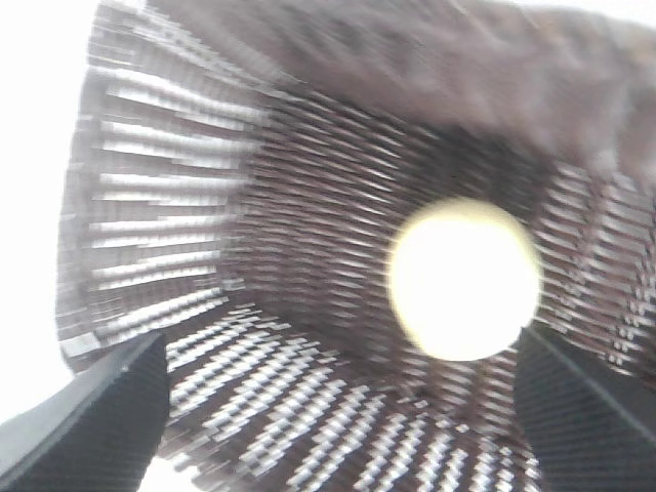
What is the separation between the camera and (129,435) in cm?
9.9

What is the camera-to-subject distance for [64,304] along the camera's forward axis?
236mm

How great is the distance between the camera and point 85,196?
23.5 cm

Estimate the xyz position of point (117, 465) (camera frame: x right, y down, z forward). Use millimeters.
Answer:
(-38, 41, 94)

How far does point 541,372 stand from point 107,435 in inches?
3.22

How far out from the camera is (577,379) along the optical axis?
0.093m

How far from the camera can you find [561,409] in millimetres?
99

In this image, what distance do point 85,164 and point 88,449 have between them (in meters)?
0.174

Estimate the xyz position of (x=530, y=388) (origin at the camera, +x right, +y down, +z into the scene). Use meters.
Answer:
(0.042, 0.032, 0.111)

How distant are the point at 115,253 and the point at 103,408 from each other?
0.176 meters

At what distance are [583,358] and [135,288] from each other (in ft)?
0.694

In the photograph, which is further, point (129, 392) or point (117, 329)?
point (117, 329)

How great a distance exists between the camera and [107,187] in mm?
241

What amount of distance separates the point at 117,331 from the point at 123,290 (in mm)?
19

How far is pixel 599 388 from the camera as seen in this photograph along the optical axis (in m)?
0.090

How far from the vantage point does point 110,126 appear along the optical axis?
0.233 m

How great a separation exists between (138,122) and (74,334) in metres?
0.099

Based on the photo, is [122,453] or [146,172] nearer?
[122,453]

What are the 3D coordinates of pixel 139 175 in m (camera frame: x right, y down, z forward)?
(-0.090, -0.028, 0.249)

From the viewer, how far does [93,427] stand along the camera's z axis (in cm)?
8.6

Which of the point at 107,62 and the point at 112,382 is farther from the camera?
the point at 107,62
